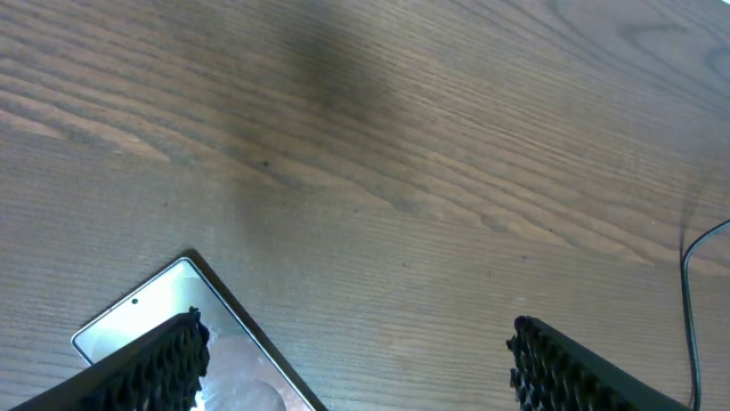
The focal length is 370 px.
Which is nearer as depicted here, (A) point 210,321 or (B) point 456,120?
(A) point 210,321

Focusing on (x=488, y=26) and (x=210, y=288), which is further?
(x=488, y=26)

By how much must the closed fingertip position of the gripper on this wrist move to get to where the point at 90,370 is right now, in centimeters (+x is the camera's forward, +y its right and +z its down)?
(-3.0, -4.8, -0.5)

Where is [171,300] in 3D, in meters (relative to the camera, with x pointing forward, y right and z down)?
(0.229, -0.122, 0.059)

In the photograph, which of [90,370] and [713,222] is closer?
[90,370]

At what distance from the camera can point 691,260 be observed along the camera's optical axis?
1.279ft

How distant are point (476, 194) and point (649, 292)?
217mm

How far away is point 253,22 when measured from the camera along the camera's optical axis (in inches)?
10.85

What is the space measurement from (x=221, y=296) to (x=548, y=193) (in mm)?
289

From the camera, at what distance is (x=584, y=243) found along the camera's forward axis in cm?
34.7

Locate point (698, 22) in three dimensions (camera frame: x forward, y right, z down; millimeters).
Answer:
(446, 401, -223)

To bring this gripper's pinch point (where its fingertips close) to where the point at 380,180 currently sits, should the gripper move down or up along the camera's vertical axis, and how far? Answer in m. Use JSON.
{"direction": "up", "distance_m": 0.054}

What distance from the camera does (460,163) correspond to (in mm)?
315

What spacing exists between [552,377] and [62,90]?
11.80 inches

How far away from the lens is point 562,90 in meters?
0.362

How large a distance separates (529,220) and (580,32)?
8.40 inches

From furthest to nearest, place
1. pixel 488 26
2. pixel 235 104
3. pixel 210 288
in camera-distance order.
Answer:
pixel 488 26, pixel 235 104, pixel 210 288

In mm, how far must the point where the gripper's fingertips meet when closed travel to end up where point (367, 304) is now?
185

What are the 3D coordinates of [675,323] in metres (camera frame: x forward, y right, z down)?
(0.372, 0.312, 0.119)

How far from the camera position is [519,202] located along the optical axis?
330 millimetres

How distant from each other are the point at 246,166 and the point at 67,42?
135 millimetres

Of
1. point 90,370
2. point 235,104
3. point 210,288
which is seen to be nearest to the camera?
point 90,370

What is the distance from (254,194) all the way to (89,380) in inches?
8.06

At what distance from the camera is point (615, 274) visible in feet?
1.163

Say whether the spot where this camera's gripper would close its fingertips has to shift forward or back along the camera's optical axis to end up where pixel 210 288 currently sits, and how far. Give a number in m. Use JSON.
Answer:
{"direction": "forward", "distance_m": 0.142}

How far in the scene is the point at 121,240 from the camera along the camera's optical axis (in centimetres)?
23.2

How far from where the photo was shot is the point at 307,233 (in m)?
0.268
